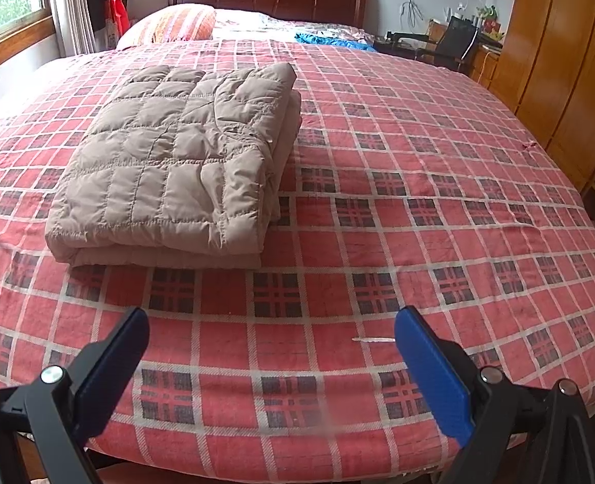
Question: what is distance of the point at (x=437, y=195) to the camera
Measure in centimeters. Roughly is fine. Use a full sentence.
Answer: The camera sees the point at (x=437, y=195) at a depth of 40 cm.

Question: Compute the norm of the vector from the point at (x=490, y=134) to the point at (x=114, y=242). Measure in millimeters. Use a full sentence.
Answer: From the point at (x=490, y=134) to the point at (x=114, y=242) it is 698 mm.

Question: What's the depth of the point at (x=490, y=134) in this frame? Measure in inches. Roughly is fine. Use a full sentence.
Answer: From the lens, the point at (x=490, y=134) is about 22 in away.

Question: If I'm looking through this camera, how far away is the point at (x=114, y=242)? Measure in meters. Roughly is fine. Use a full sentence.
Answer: Seen from the camera, the point at (x=114, y=242) lies at a depth of 0.23 m.

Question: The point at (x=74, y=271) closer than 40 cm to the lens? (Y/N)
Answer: Y

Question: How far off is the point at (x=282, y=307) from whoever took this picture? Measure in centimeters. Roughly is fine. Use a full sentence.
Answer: The distance from the camera to the point at (x=282, y=307) is 28 cm.

